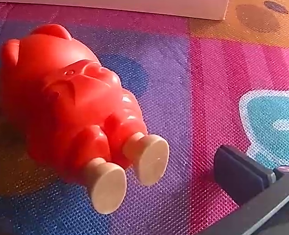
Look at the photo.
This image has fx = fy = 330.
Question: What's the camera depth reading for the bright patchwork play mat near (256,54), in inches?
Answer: I'd say 8.5 inches.

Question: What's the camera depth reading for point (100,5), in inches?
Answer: I'd say 9.1 inches.

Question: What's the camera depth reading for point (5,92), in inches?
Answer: I'd say 4.6 inches.

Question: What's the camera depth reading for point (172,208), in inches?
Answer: I'd say 5.6 inches.

